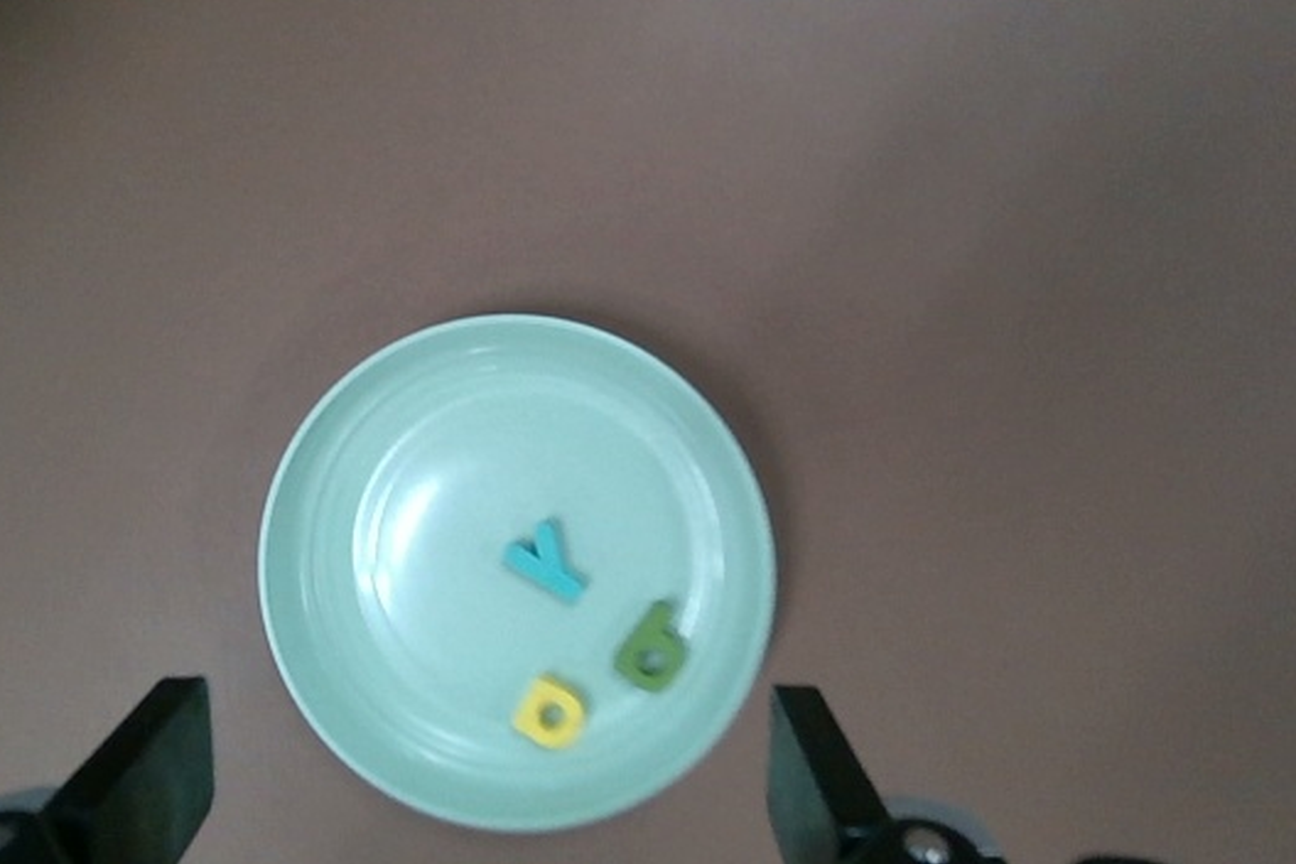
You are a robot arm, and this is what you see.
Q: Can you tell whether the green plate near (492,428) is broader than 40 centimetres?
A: No
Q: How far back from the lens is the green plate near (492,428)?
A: Around 37.8 centimetres
